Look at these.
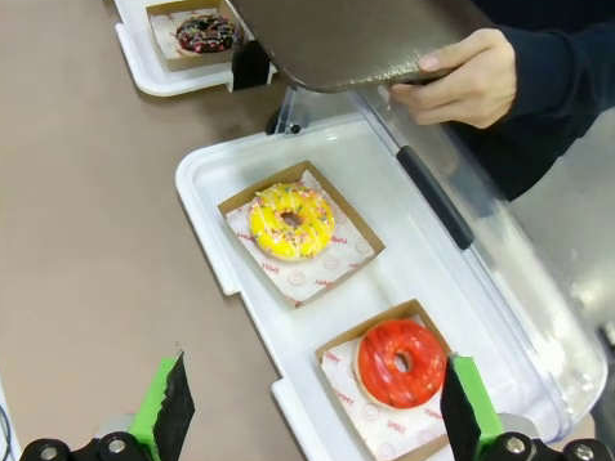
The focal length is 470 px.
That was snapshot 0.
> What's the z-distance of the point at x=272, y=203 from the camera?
0.510 meters
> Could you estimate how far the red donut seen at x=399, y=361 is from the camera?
0.452 meters
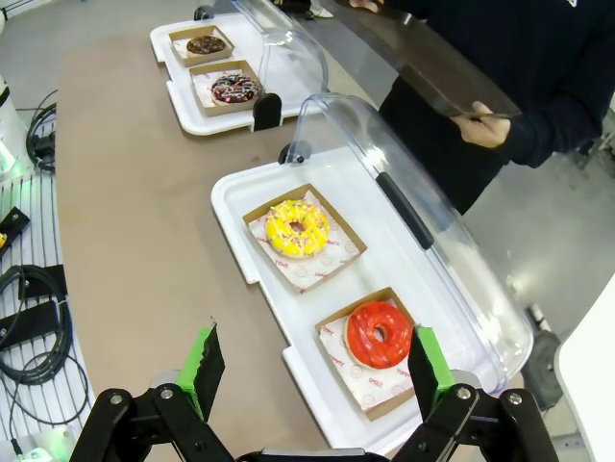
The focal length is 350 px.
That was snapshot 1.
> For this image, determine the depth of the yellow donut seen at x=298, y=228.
0.509 meters
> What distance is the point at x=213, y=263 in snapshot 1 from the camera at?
0.486 meters
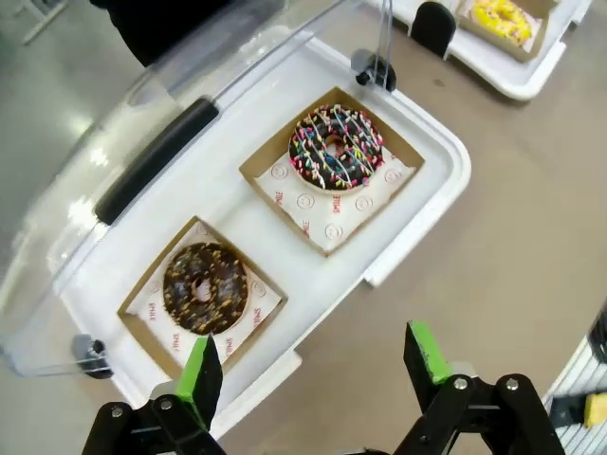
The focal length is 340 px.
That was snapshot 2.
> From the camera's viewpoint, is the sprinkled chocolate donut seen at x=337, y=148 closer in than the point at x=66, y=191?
Nope
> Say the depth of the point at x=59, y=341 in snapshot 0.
0.416 meters
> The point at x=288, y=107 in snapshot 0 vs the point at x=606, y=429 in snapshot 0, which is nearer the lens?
The point at x=288, y=107 in snapshot 0
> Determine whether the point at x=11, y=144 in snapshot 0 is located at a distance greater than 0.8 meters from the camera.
Nope
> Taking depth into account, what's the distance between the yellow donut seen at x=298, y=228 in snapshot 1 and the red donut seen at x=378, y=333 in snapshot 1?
0.189 meters
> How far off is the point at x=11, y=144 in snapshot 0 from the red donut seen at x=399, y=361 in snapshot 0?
0.540 meters
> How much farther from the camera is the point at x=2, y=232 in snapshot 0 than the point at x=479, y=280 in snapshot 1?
0.116 meters
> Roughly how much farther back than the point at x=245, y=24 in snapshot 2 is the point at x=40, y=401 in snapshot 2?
0.140 meters
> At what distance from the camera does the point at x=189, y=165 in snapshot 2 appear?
0.380 meters
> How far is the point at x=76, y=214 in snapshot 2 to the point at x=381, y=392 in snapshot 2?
0.319 meters
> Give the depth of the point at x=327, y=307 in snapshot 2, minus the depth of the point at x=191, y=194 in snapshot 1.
-0.210 meters
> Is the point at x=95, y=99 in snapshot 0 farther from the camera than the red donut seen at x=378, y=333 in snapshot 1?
Yep
